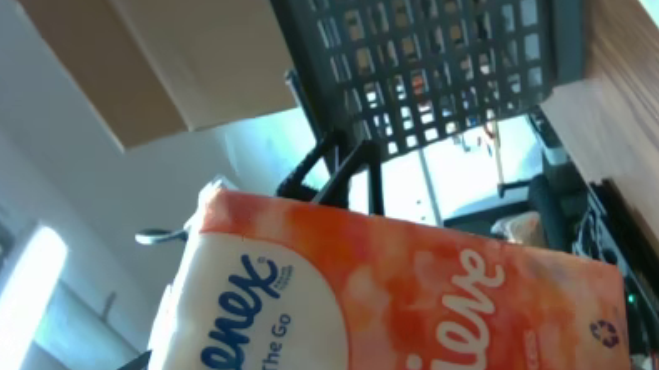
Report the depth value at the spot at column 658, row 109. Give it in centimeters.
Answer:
37.7
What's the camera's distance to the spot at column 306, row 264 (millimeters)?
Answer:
80
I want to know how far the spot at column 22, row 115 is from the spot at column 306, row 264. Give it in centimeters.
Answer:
284.8
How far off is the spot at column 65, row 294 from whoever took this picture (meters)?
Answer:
2.615
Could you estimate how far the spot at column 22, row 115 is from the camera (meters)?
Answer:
2.558
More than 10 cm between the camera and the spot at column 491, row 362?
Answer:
No.
